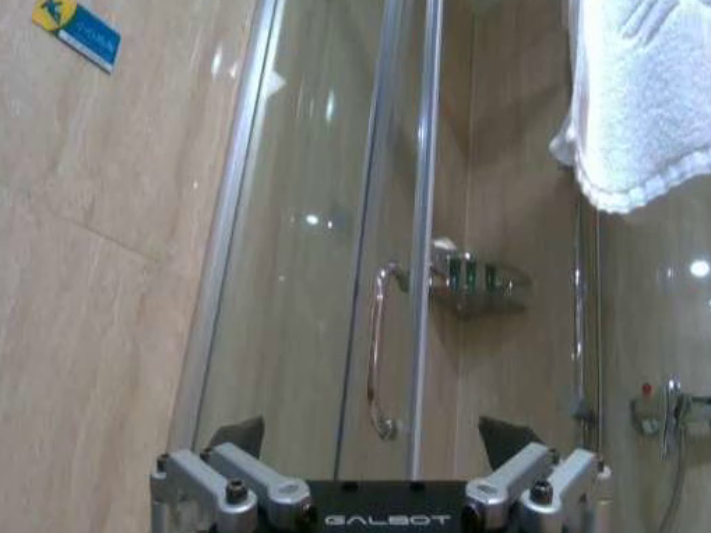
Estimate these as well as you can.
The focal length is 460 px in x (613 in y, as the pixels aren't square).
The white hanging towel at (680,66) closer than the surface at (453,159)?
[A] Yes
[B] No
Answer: [A]
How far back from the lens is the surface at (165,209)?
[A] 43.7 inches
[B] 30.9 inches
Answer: [B]
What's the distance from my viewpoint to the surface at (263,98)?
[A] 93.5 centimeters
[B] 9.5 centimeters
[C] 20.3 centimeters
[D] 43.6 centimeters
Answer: [A]
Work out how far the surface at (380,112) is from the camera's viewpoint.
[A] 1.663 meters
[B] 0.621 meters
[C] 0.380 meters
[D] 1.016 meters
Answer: [B]
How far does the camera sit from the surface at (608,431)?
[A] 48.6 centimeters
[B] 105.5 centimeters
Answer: [B]
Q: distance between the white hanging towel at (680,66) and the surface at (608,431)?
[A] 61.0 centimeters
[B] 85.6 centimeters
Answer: [B]
